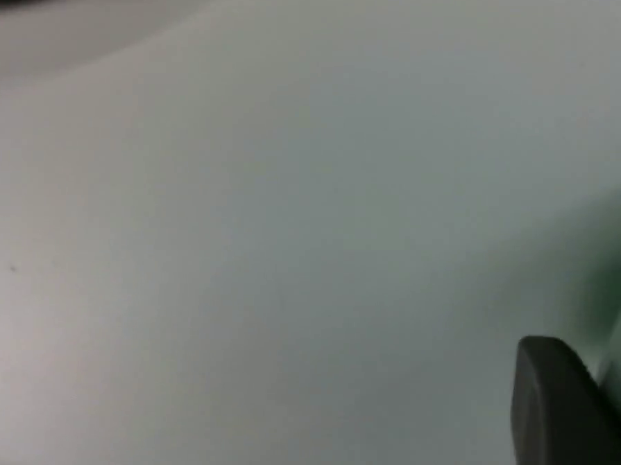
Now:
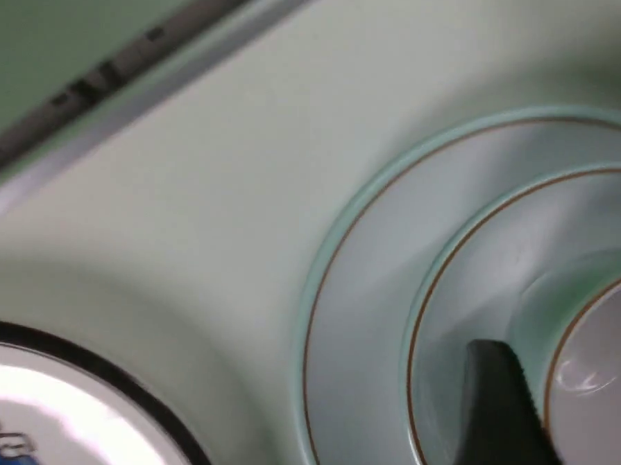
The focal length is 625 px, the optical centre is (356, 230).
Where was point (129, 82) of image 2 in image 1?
out of view
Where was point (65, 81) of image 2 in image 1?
out of view
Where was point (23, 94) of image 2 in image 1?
out of view
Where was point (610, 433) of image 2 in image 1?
out of view
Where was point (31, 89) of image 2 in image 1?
out of view
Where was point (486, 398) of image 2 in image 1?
on the gripper
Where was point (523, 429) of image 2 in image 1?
on the gripper
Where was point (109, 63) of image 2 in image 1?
out of view
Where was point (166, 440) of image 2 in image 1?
out of view
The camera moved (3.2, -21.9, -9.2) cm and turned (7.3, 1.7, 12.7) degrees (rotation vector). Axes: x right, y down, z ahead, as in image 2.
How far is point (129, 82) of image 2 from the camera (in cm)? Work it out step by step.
Same point in image 1: out of view, so can't triangulate
Estimated depth ≈ 20.3 cm
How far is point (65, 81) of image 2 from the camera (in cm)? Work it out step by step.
Same point in image 1: out of view, so can't triangulate
Estimated depth ≈ 20.0 cm
